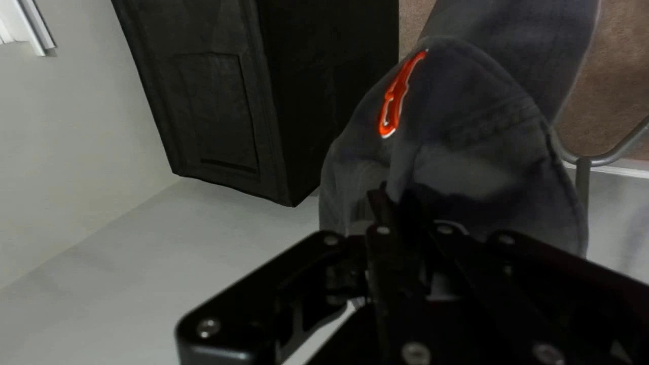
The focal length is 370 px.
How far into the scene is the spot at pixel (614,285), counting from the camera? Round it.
approx. 0.10 m

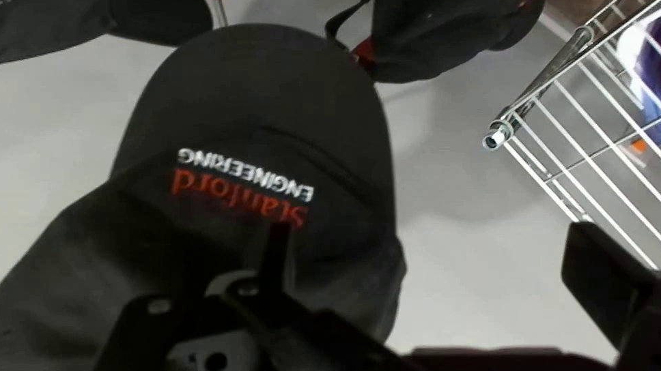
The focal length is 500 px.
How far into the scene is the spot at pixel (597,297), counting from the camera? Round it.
approx. 0.14 m

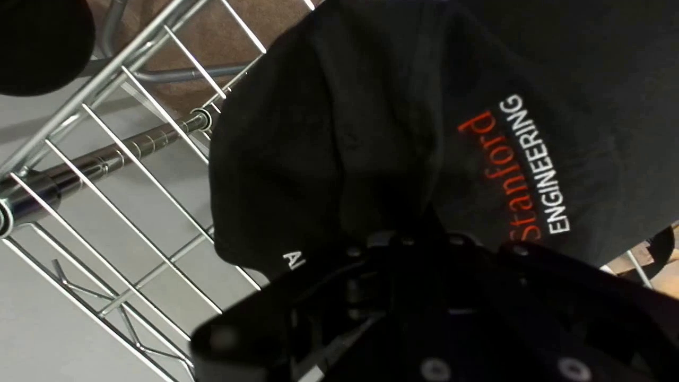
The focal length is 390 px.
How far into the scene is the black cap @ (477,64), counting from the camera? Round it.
approx. 0.15 m

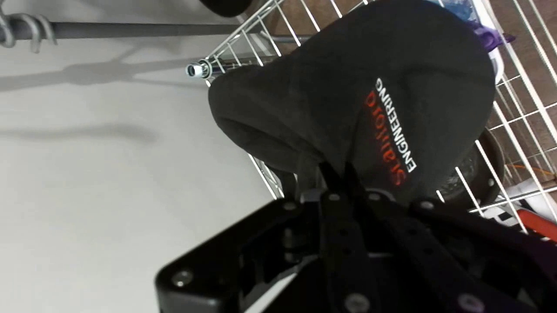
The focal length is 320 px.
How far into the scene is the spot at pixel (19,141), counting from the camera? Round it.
approx. 0.56 m

